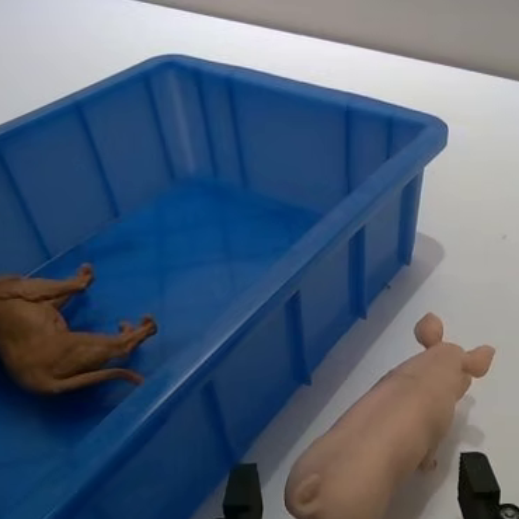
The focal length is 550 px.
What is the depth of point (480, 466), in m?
0.164
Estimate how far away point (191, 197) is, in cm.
33.5
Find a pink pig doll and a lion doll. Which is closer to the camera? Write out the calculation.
Pink pig doll: at (383, 431), depth ≈ 16.9 cm
Lion doll: at (25, 330), depth ≈ 21.3 cm
Comparison: 16.9 < 21.3
Closer: pink pig doll
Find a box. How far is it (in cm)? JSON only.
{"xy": [305, 330], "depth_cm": 21.7}
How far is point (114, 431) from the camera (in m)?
0.136
